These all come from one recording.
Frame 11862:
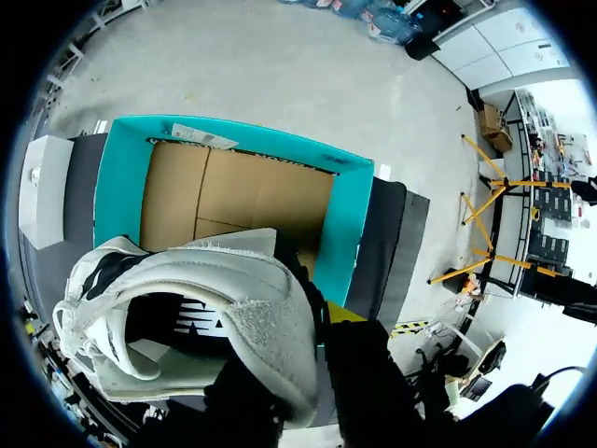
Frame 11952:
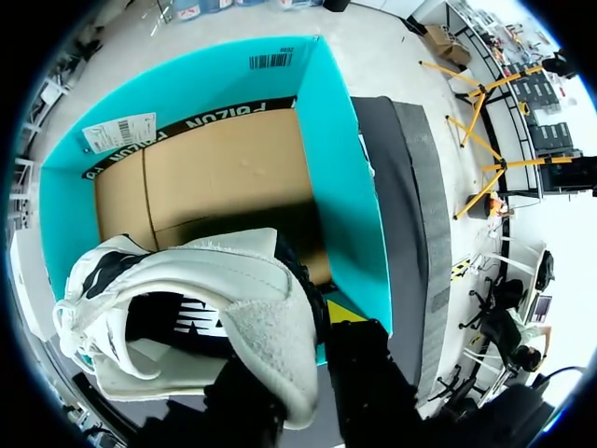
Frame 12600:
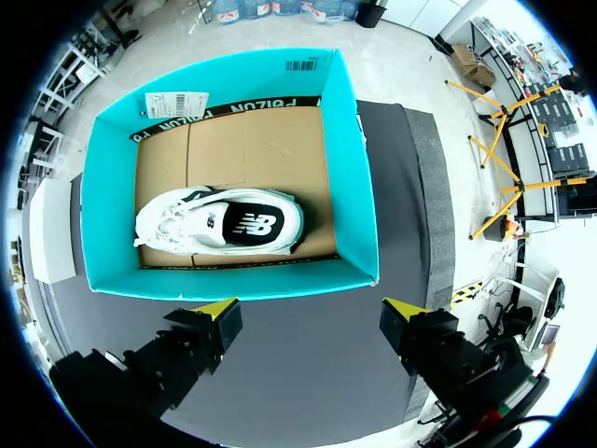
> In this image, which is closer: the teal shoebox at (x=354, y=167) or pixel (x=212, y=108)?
the teal shoebox at (x=354, y=167)
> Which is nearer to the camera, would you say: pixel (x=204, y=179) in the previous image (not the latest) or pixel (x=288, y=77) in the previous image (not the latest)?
pixel (x=288, y=77) in the previous image (not the latest)
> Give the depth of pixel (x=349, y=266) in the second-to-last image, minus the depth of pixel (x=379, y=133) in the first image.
-1011 mm
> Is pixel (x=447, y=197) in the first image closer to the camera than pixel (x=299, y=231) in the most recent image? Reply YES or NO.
NO
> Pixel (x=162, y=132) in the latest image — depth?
276 mm
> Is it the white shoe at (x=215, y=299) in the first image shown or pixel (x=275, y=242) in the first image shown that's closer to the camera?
the white shoe at (x=215, y=299) in the first image shown
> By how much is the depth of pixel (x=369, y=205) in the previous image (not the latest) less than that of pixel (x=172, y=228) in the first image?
185 mm
